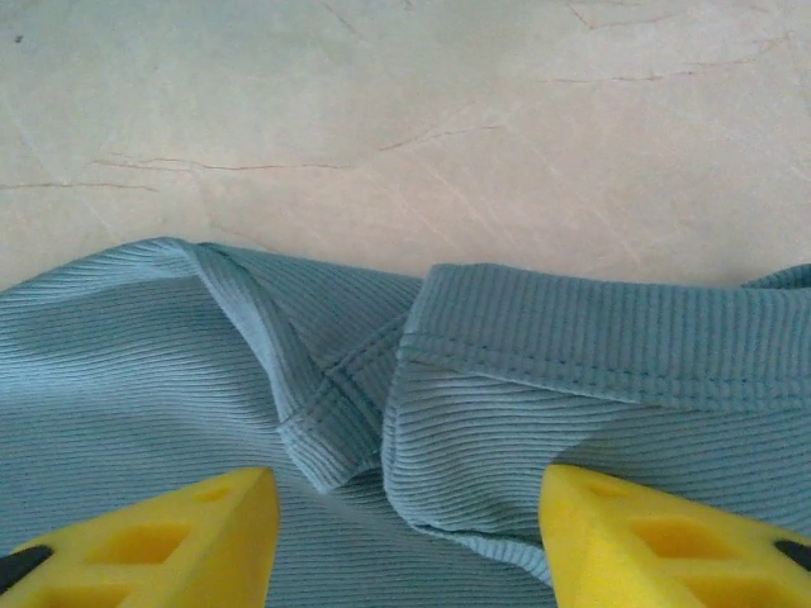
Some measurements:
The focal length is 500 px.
> i need the depth for the blue ribbed cloth near (409,405)
Answer in cm. No need to be exact. Digits only.
9
> Check whether the end effector's approach axis comes within 4.3 cm of the blue ribbed cloth near (409,405). Answer yes or no.
Yes
